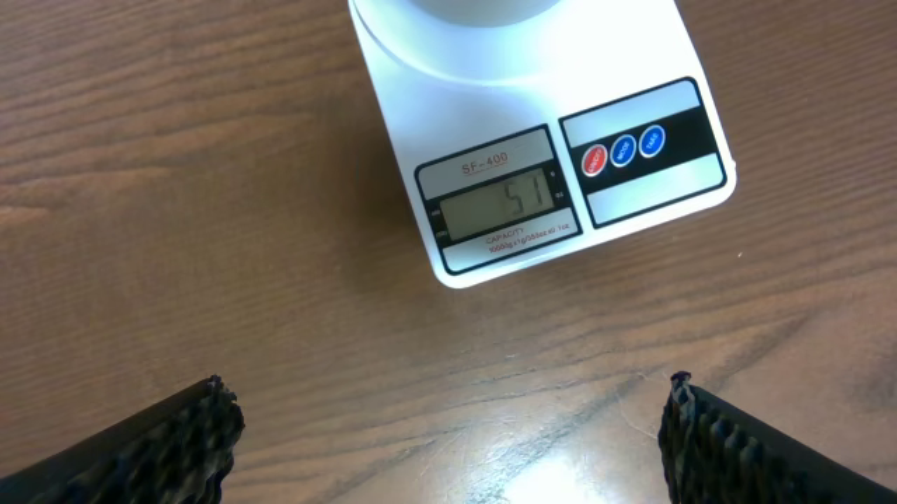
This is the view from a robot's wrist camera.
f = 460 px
(1) Give the vertical distance between the gripper's pointing direction and the round MODE button at (652, 140) in the hand-mounted camera view.
A: 2.5 centimeters down B: 2.5 centimeters up
Solution: B
(2) Give the horizontal offset in the image from the fingertips to the scale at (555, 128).
A: 5.0 centimeters to the left B: 5.0 centimeters to the right
Solution: B
(3) How far does the round MODE button at (652, 140) sit to either side of the jaws?
A: 9.6 centimeters to the left B: 9.6 centimeters to the right
Solution: B
(4) Ignoring left-right and up-down, how far ahead of the fingers along the gripper's pointing direction is the scale?
A: 21.5 centimeters B: 44.0 centimeters C: 15.0 centimeters D: 30.7 centimeters
Solution: C
(5) By how much should the gripper move forward to bring its tips level with the round MODE button at (652, 140)?
A: 14.7 centimeters B: 6.9 centimeters
Solution: A
